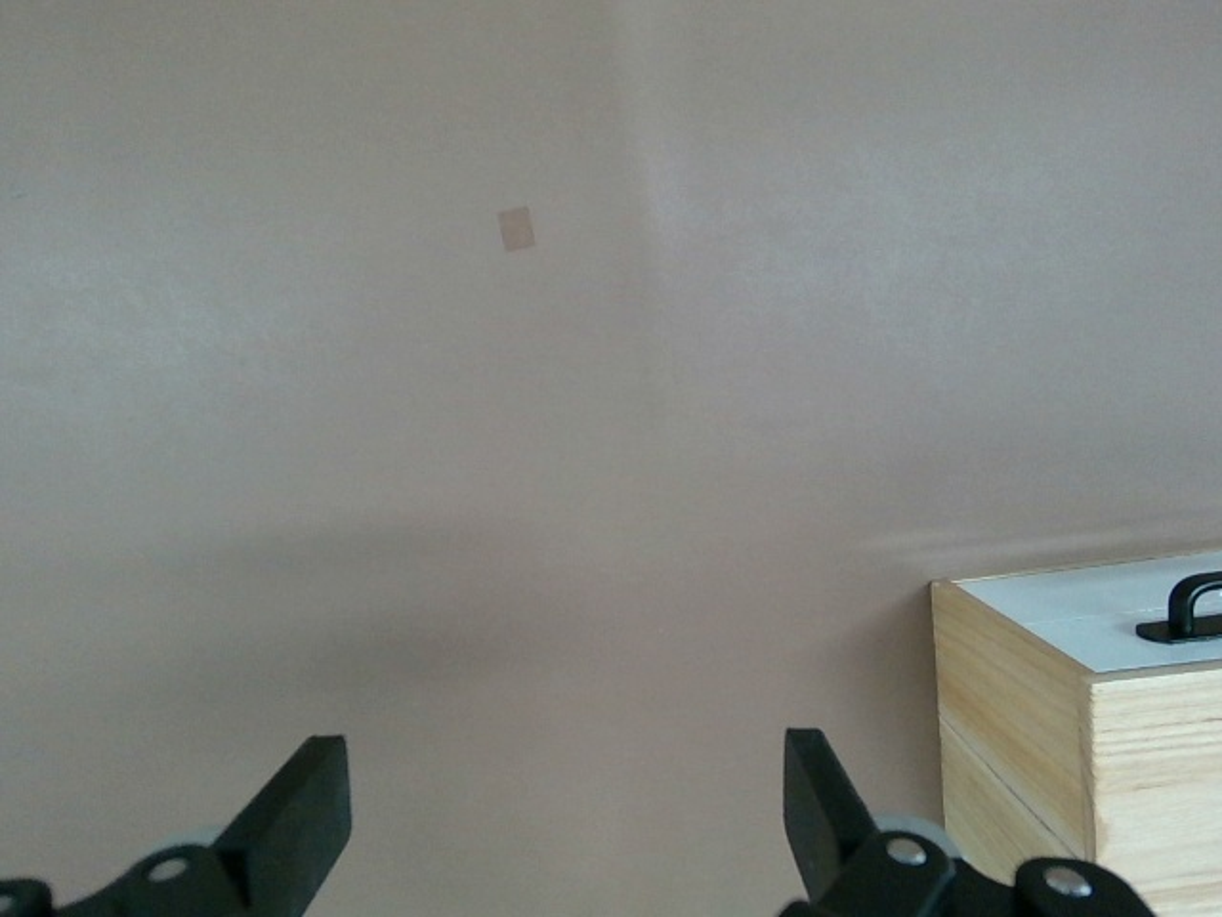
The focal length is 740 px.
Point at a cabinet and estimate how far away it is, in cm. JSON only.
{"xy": [1012, 726], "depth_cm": 48.7}
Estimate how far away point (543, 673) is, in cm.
60.3
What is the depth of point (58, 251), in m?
0.555
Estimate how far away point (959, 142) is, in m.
0.553
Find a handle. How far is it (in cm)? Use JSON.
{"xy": [1192, 606], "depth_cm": 43.2}
